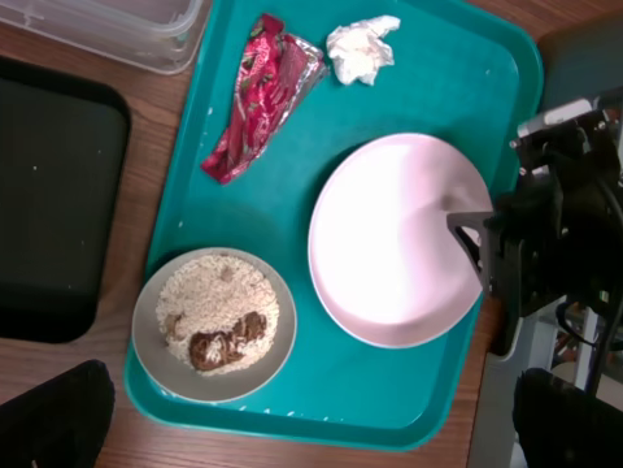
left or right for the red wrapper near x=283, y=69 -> Left.
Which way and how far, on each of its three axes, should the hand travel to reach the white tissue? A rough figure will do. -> Right by 3 cm, then up by 6 cm, then forward by 30 cm.
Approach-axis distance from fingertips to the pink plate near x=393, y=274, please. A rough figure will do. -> Approx. 26 cm.
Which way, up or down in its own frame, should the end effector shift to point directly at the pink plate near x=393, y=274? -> Down.
